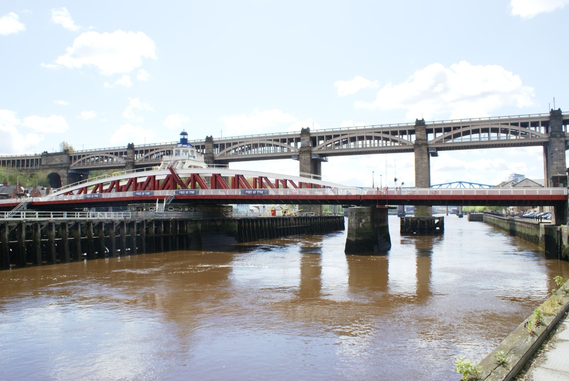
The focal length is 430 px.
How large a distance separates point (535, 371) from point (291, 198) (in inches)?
1889

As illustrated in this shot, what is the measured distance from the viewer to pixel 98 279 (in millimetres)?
32594

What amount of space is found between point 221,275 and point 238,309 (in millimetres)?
11809

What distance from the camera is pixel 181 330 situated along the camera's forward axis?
19203mm

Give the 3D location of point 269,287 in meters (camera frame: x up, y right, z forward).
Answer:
(-6.77, -1.02, 29.77)

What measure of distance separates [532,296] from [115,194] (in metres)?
62.2

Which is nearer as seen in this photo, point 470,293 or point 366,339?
point 366,339

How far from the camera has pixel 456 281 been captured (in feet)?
105

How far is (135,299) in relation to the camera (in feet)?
83.9

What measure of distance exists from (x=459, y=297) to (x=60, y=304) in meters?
23.5

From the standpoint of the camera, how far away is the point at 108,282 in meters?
31.5

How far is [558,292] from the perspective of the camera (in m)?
16.7

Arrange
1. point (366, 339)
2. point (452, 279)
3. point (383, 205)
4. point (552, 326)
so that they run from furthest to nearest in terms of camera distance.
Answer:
point (383, 205), point (452, 279), point (366, 339), point (552, 326)

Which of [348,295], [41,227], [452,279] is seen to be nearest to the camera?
[348,295]

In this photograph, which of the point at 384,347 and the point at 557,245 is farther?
the point at 557,245

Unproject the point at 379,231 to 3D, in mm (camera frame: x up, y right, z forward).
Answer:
(-5117, 11832, 53125)

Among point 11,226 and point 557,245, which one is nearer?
point 11,226

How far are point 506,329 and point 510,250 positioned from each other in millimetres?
41774

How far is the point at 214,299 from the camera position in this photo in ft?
84.1

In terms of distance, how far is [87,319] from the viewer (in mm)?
20953

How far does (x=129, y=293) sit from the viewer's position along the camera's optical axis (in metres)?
27.5

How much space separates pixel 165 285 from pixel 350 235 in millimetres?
26516

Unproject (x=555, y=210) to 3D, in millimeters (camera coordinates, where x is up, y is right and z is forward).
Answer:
(-2452, 33384, 52375)
